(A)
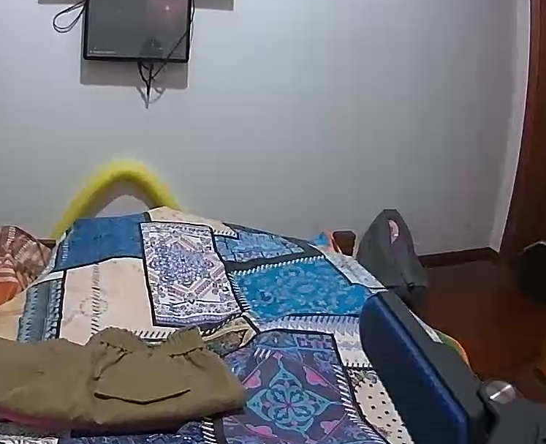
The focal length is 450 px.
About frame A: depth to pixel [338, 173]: 2.0 meters
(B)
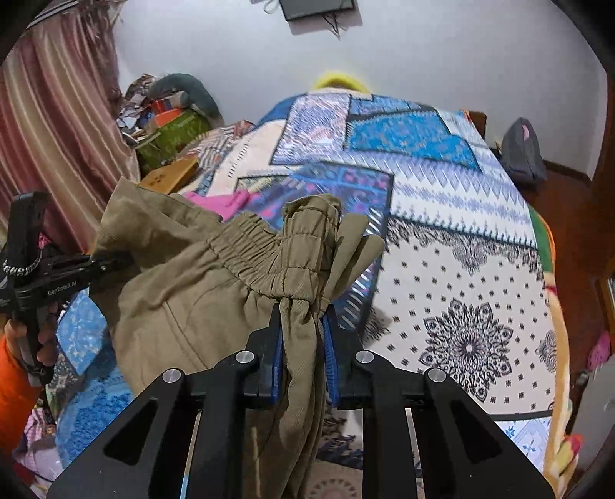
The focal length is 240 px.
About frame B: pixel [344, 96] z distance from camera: 0.6 meters
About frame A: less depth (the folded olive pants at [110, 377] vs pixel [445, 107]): the folded olive pants at [110, 377]
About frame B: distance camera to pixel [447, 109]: 1.0 meters
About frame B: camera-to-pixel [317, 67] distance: 1.1 meters
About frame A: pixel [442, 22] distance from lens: 2.0 meters
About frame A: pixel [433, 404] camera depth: 0.1 meters
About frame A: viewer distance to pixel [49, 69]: 1.5 meters
